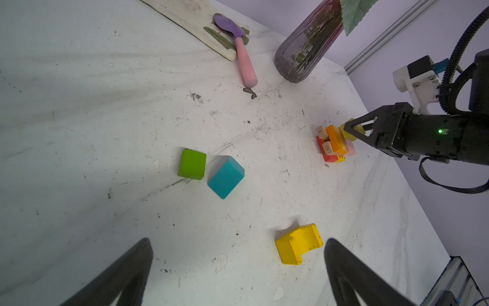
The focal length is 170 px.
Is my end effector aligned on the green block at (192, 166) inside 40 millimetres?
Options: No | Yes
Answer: No
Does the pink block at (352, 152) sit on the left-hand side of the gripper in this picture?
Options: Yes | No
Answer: No
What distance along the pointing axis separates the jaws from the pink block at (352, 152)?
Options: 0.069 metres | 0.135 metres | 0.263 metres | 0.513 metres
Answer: 0.263 metres
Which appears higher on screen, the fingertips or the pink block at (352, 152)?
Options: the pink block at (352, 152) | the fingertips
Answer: the pink block at (352, 152)
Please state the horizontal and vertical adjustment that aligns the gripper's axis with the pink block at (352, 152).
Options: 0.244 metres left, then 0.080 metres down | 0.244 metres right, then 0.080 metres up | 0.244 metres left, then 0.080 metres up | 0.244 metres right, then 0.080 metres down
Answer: 0.244 metres right, then 0.080 metres down
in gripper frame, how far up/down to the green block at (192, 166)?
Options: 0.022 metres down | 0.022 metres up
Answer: 0.022 metres down
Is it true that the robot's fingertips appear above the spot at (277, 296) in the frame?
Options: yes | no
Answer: yes
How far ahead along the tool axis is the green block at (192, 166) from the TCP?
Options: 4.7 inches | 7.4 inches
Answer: 4.7 inches
